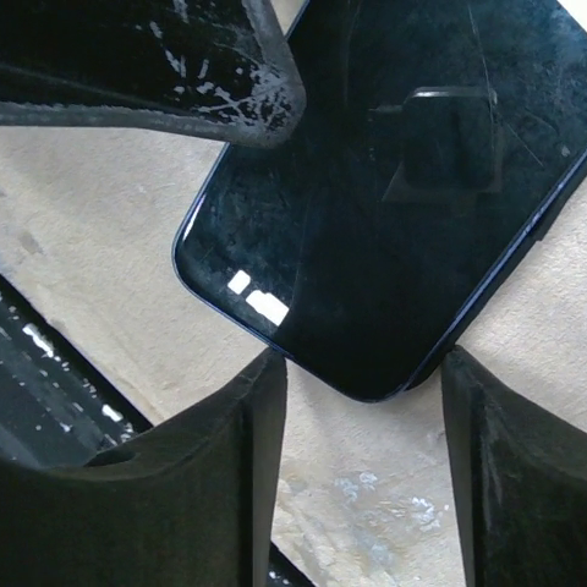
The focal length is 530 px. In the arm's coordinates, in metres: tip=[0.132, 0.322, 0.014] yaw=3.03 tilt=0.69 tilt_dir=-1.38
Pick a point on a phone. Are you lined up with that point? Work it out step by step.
Phone: pixel (358, 231)
Going straight down, the gripper lands at: (364, 356)
Gap right in the picture ~ -0.001 m
Gap up in the picture ~ 0.035 m
Picture right, in the arm's axes = (cos(yaw), sin(yaw)) = (cos(3.03), sin(3.03)) = (-0.994, 0.111)
Picture up, in the arm's axes = (-sin(yaw), cos(yaw)) = (-0.111, -0.994)
Move = gap right * picture right + gap up * picture up = -0.001 * (-0.994, 0.111) + 0.035 * (-0.111, -0.994) = (-0.003, -0.035) m
Goal = tip + move = (0.132, 0.322) + (-0.003, -0.035) = (0.129, 0.287) m
Length of the move = sqrt((-0.003)**2 + (-0.035)**2) = 0.035 m
Lined up (within 0.02 m)? 0.035 >= 0.02, so no
